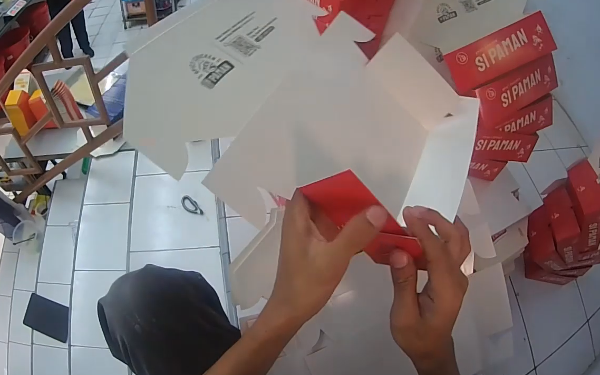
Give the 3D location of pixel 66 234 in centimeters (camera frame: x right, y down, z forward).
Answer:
(-102.6, 23.0, 115.8)

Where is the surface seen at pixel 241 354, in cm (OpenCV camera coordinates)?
(-4.5, 14.1, 24.2)

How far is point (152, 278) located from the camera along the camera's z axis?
0.932 feet

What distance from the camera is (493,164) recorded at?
0.523 metres

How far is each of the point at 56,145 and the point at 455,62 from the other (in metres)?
1.572

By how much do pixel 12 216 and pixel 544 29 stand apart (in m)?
2.112

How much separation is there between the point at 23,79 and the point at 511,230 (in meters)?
1.934

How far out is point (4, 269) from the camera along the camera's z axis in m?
1.279

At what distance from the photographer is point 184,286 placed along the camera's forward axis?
29.9cm

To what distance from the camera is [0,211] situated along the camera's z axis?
1175 millimetres

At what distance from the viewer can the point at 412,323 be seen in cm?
23.0

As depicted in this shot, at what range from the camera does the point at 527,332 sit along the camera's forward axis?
1.811 feet

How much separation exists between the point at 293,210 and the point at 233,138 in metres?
0.068

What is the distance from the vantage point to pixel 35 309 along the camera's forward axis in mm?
964

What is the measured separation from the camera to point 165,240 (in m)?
0.951

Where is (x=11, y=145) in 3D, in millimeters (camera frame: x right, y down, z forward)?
(-1457, -188, 1150)

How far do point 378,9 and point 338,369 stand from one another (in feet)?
1.700
